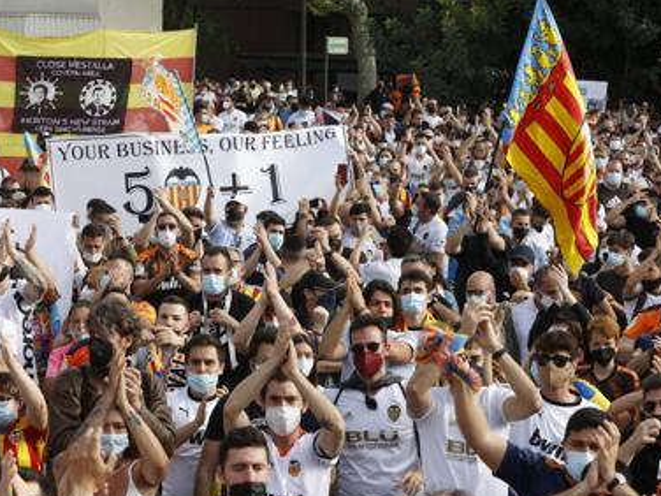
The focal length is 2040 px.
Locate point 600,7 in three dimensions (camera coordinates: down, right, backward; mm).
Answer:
(-4046, 4546, -34224)

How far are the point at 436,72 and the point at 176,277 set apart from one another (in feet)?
80.3

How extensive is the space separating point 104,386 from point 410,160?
493 inches

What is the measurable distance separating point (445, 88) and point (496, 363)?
28563 millimetres

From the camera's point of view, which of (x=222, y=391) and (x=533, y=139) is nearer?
(x=222, y=391)

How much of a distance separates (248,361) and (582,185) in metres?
3.41

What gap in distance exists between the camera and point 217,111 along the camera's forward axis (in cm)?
2856

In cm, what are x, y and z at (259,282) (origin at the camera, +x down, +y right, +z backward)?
(24, -49, -1401)

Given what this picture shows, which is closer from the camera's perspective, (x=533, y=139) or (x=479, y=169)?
(x=533, y=139)

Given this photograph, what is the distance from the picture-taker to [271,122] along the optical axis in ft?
81.0

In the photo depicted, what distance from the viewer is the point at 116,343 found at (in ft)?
30.1

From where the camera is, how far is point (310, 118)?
26534 millimetres

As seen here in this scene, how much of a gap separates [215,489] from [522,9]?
1077 inches

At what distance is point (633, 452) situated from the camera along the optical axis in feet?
24.5

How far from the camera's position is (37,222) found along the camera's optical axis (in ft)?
43.4

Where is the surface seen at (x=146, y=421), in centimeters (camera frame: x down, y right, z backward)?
(71, -75, -833)

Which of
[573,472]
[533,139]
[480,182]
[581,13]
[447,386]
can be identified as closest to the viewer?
[573,472]

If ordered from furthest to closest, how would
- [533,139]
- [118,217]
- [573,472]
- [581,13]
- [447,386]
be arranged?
[581,13] > [118,217] > [533,139] > [447,386] > [573,472]

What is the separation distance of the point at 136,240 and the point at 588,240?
11.5 ft

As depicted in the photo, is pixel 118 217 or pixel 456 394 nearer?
pixel 456 394

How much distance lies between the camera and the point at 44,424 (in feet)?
29.2

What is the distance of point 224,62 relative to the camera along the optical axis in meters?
56.0

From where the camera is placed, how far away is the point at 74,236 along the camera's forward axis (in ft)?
43.8
